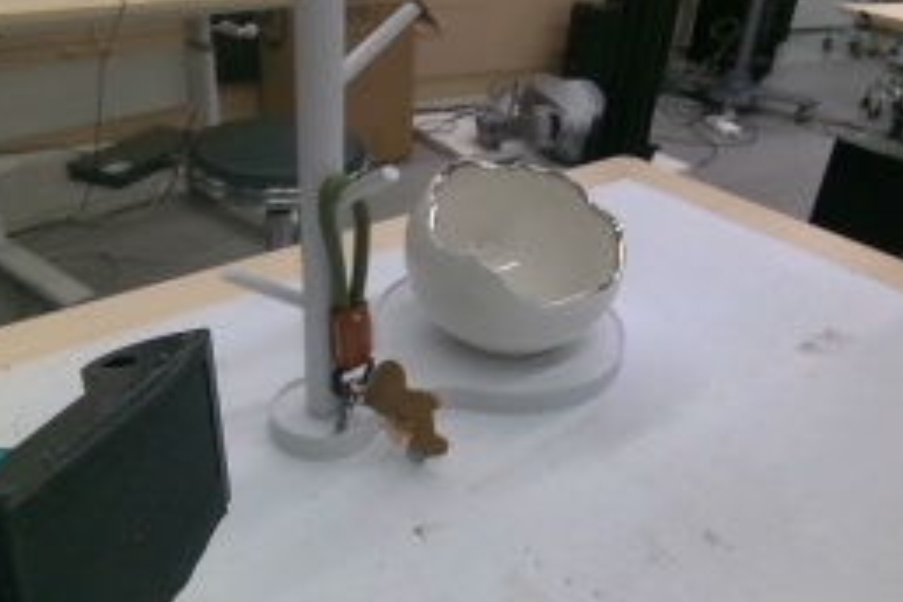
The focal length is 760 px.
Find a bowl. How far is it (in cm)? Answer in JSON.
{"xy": [512, 250], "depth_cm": 51.1}
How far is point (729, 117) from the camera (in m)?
3.560
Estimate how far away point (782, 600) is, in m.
0.355
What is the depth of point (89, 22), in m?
1.326
